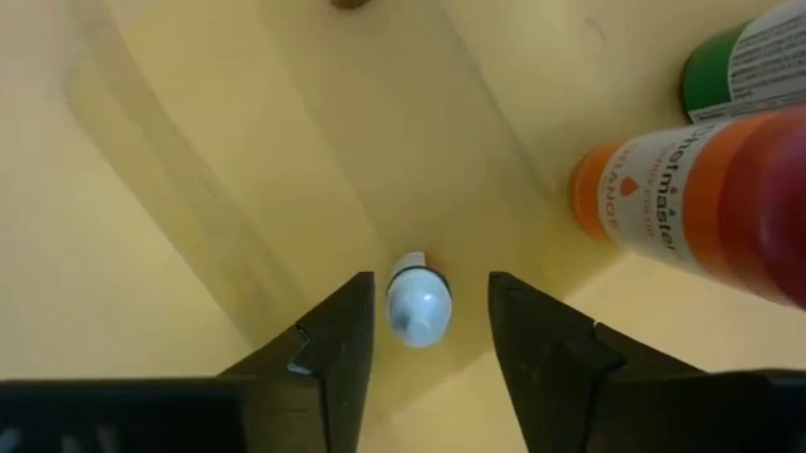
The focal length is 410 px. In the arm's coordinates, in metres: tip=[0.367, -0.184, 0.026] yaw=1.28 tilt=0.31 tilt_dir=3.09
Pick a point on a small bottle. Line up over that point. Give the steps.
Small bottle: at (418, 298)
Going straight down, the gripper lands at: (439, 293)
Error right in the picture ≈ -0.005 m
Error up in the picture ≈ 0.000 m
Picture right, in the arm's axes = (cos(yaw), sin(yaw)) = (cos(1.28), sin(1.28)) = (0.287, 0.958)
Picture up, in the arm's axes = (-sin(yaw), cos(yaw)) = (-0.958, 0.287)
Move = error right * picture right + error up * picture up = -0.005 * (0.287, 0.958) + 0.000 * (-0.958, 0.287) = (-0.001, -0.005) m
Goal = tip + move = (0.367, -0.184) + (-0.001, -0.005) = (0.366, -0.189) m
Length of the move = sqrt((-0.001)^2 + (-0.005)^2) = 0.005 m
Lined up before the move (within 0.02 m)? 0.005 < 0.02, so yes
